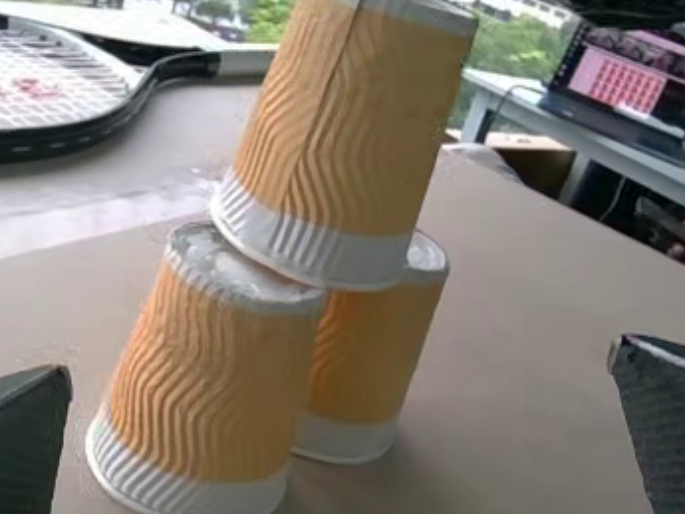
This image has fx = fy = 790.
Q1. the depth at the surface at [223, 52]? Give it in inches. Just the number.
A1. 29.8

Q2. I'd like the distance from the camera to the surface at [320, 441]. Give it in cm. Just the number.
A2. 30.1

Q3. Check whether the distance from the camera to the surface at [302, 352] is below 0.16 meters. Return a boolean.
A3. False

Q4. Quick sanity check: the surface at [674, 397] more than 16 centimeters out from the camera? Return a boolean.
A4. False

